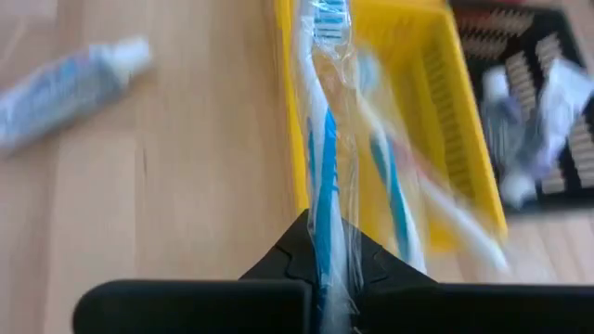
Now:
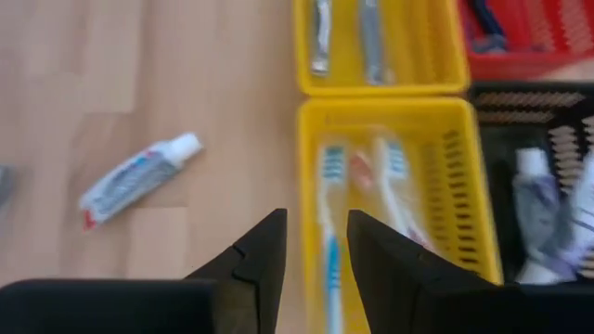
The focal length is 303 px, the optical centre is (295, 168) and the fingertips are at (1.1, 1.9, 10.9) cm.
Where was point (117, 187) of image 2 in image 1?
[38, 97]
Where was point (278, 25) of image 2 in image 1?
out of view
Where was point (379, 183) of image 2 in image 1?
[355, 89]
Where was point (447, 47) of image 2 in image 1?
out of view
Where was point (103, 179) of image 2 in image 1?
[16, 86]
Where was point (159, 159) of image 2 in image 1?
[96, 63]
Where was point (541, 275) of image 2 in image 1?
[519, 180]
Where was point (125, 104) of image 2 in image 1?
[44, 7]
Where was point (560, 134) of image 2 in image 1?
[516, 63]
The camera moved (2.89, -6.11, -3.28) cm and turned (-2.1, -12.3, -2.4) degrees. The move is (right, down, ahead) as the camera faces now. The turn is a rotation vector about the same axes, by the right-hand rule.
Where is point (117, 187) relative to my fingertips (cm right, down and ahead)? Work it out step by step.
In image 1: (38, 97)
Lens distortion: small
Corrected for the turn = (38, 97) rotated by (2.1, 12.3, 2.4) degrees = (135, 88)
Parallax in y = 88 - 187 = -99 px
Pixels from centre = 88 - 168 = -80 px
Depth = (focal length * move down - pixels from centre * move ahead) / parallax = (303 * (-6.11) - (-80) * (-3.28)) / (-99) = (-1851.33 - 262.4) / (-99) = -2113.73 / (-99) = 21.4 cm
Right of the camera = (x - centre x) * depth / focal length = (117 - 295) * 21.4 / 303 = -12.6 cm
Down from the camera = (y - centre y) * depth / focal length = (187 - 168) * 21.4 / 303 = 1.3 cm
Offset = (right, down, depth) - fingertips = (-12.6, 1.3, 21.4) - (1.1, 1.9, 10.9) = (-13.7, -0.6, 10.5) cm
Between the fingers? no
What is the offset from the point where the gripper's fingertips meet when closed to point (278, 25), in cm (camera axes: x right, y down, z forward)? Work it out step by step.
In image 1: out of view, so can't triangulate
Depth by eye ≈ 26.7 cm
Right of the camera ≈ -1.4 cm
Down from the camera ≈ -12.8 cm
Offset = (right, down, depth) - fingertips = (-1.4, -12.8, 26.7) - (1.1, 1.9, 10.9) = (-2.5, -14.7, 15.8) cm
Between the fingers? no
